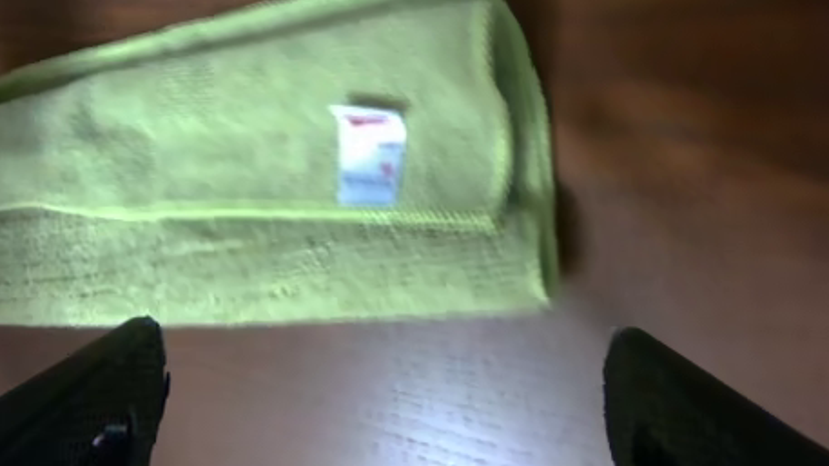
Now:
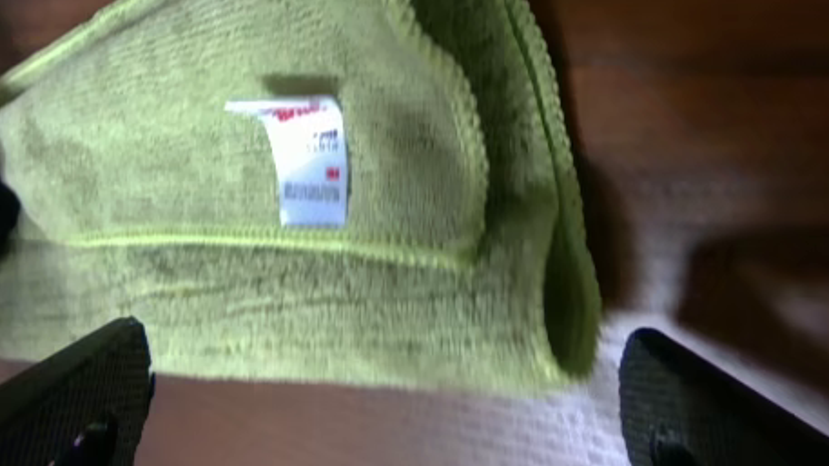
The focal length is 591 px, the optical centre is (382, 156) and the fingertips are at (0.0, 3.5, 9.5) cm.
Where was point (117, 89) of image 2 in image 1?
[208, 91]
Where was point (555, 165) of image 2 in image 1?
[543, 182]
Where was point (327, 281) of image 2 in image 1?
[375, 236]
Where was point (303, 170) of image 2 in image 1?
[361, 165]
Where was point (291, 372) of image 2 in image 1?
[326, 309]
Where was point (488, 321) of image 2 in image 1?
[507, 264]
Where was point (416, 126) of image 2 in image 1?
[464, 140]
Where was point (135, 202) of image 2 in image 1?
[189, 183]
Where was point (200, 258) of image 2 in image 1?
[247, 226]
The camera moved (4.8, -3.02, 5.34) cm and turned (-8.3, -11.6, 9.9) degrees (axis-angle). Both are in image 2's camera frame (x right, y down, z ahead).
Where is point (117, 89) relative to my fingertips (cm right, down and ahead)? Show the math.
Match in image 1: (208, 91)
Lens distortion: small
Without the rotation = (208, 91) rotated by (8.3, 11.6, -9.9) degrees = (314, 27)
Parallax in x = 314 - 117 = 197 px
Pixels from centre = 314 - 382 = -68 px
Depth = (focal length * move right - pixels from centre * move ahead) / parallax = (591 * 4.8 - (-68) * 5.34) / 197 = (2836.8 - (-363.12)) / 197 = 3199.92 / 197 = 16.2 cm
Right of the camera = (x - centre x) * depth / focal length = (117 - 382) * 16.2 / 591 = -7.3 cm
Down from the camera = (y - centre y) * depth / focal length = (89 - 156) * 16.2 / 591 = -1.8 cm
Offset = (right, down, depth) - fingertips = (-7.3, -1.8, 16.2) - (0.0, 3.5, 9.5) = (-7.3, -5.3, 6.7) cm
Between the fingers? no
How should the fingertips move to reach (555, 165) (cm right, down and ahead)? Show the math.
Match in image 1: (543, 182)
Lens distortion: small
Without the rotation = (543, 182) rotated by (8.3, 11.6, -9.9) degrees = (677, 53)
Parallax in x = 677 - 555 = 122 px
Pixels from centre = 677 - 382 = 295 px
Depth = (focal length * move right - pixels from centre * move ahead) / parallax = (591 * 4.8 - 295 * 5.34) / 122 = (2836.8 - 1575.3) / 122 = 1261.5 / 122 = 10.3 cm
Right of the camera = (x - centre x) * depth / focal length = (555 - 382) * 10.3 / 591 = 3.0 cm
Down from the camera = (y - centre y) * depth / focal length = (165 - 156) * 10.3 / 591 = 0.2 cm
Offset = (right, down, depth) - fingertips = (3.0, 0.2, 10.3) - (0.0, 3.5, 9.5) = (3.0, -3.3, 0.8) cm
Between the fingers? no
